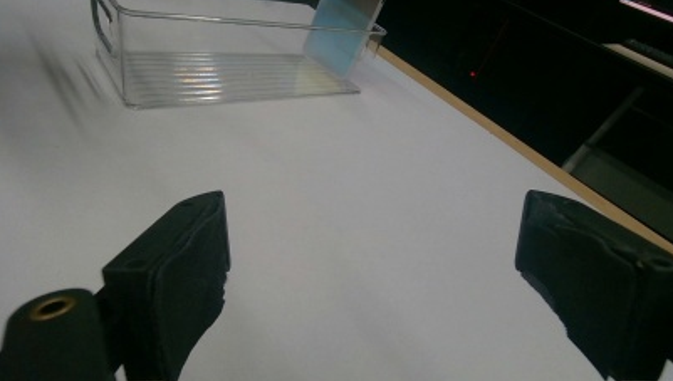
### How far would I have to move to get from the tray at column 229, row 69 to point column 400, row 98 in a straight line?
About 208 mm

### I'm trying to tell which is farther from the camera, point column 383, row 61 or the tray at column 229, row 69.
Point column 383, row 61

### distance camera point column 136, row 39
About 260 mm

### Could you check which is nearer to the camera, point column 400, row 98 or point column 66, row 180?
Point column 66, row 180

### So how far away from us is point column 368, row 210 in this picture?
About 274 mm

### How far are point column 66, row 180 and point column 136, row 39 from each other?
About 114 mm

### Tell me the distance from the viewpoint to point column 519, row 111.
About 1696 mm

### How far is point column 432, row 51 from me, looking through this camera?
About 1595 mm

